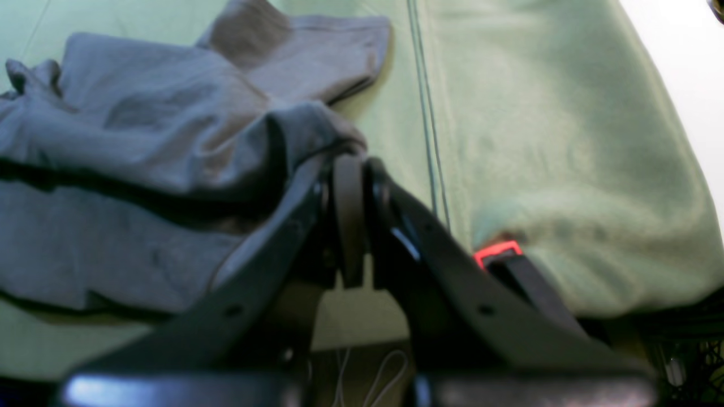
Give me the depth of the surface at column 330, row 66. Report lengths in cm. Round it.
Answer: Roughly 23 cm
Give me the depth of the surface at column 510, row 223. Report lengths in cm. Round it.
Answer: Roughly 20 cm
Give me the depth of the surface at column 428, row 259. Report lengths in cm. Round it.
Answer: Roughly 7 cm
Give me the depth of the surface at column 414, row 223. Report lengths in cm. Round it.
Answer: Roughly 8 cm
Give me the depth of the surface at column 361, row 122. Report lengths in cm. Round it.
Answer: Roughly 23 cm
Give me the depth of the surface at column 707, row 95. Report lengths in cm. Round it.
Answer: Roughly 23 cm
